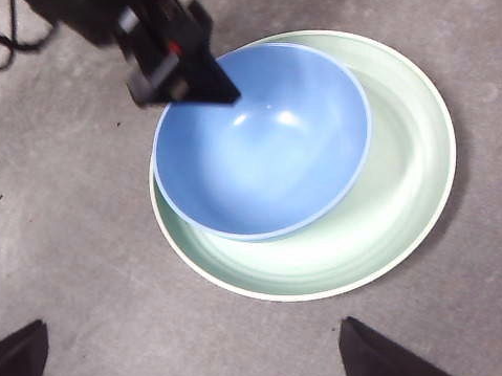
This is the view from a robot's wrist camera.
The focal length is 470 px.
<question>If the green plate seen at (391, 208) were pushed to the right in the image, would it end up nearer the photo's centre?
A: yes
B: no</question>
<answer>B: no</answer>
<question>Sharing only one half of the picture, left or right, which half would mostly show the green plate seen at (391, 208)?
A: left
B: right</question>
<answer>B: right</answer>
